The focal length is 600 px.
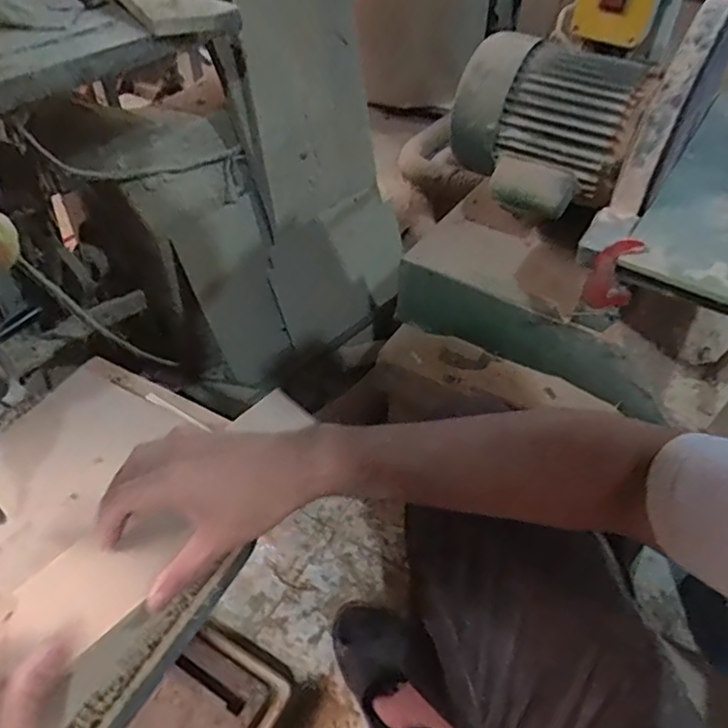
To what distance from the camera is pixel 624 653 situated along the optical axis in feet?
1.42

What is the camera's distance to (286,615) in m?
0.94

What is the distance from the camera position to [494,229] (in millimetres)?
908

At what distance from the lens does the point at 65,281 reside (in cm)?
100.7

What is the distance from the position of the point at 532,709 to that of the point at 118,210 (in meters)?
0.95

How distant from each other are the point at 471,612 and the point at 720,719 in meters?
0.46

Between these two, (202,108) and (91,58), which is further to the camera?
(202,108)

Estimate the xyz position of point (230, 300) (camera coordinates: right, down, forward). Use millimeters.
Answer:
(-258, -123, 1158)

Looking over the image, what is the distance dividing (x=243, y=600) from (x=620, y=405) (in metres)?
0.64

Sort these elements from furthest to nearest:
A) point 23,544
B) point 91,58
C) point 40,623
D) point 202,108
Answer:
point 202,108, point 91,58, point 23,544, point 40,623

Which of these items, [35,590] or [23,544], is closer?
[35,590]

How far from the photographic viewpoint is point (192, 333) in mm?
1141

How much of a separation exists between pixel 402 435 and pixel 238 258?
0.84 m

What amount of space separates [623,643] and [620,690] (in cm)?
3.1

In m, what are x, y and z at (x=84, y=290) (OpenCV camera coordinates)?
(-0.482, -0.126, 1.030)

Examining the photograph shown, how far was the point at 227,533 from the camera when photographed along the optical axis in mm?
376

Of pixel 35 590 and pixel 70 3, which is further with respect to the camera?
pixel 70 3

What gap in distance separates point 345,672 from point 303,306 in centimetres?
68.1

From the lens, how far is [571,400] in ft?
2.64

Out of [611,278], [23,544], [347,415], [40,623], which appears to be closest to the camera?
[40,623]

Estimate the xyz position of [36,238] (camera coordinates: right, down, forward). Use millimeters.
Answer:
(-515, -197, 941)

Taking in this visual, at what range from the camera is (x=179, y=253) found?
106.9 cm

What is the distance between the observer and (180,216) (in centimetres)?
105.7
